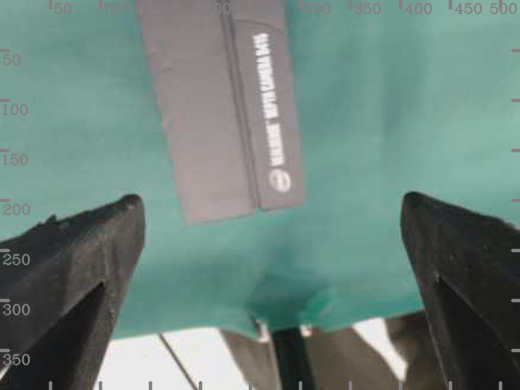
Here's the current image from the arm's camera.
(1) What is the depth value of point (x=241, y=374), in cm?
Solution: That's 49.5cm.
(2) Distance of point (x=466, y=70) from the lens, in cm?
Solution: Approximately 40.8cm.
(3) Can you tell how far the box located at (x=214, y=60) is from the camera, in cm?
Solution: Roughly 28.5cm from the viewpoint.
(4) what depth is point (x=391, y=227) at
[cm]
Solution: Estimated at 45.9cm.
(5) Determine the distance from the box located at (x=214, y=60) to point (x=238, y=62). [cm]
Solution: The distance is about 1.0cm.
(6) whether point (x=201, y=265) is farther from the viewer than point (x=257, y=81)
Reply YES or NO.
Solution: YES.
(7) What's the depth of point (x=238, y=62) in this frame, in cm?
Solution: Depth: 28.7cm.
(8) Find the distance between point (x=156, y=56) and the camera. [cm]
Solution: It's 28.2cm away.
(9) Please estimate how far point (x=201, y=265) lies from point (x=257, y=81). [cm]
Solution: That's roughly 18.0cm.
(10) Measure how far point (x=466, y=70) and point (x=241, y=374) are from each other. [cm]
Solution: I'd say 24.0cm.
